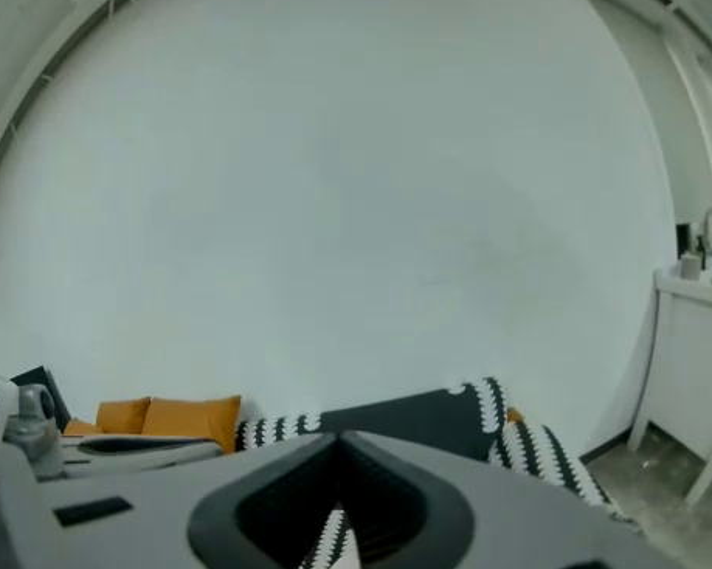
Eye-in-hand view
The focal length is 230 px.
Q: For this image, determine the depth of the spot at <501, 292>. A rough figure will do. Spell it out.
A: five hundred fifty millimetres
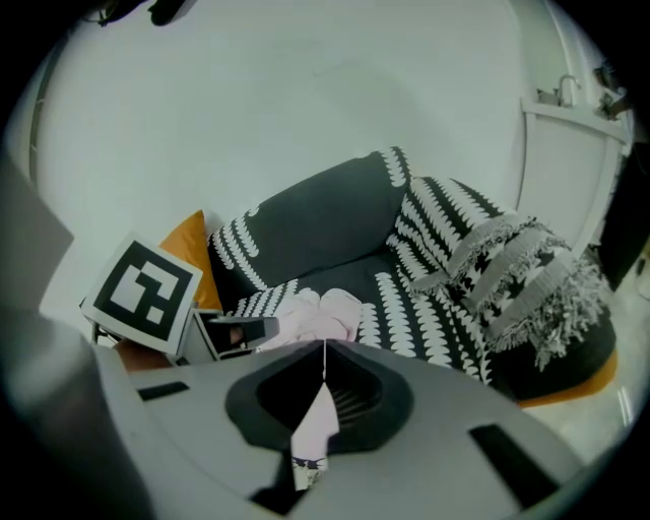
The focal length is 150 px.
Q: For this image, determine the depth of the spot at <355, 149>. A rough figure will do. Spell it out.
A: four hundred thirteen millimetres
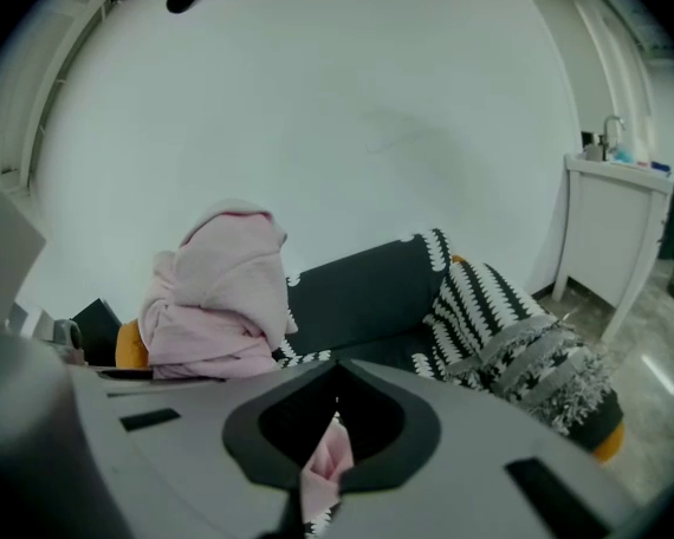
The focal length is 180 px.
Q: For this image, determine the depth of the spot at <494, 354>. A rough figure will do. Spell it out.
A: two hundred seventy-eight millimetres
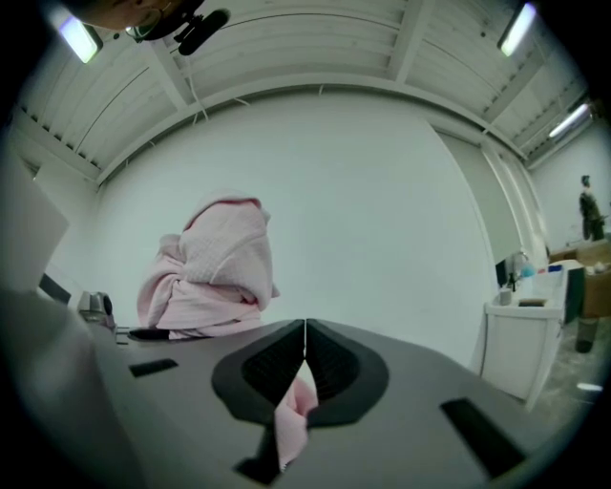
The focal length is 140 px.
Q: For this image, determine the depth of the spot at <303, 206>. A rough figure will do. Spell it out.
A: six hundred fifty-three millimetres
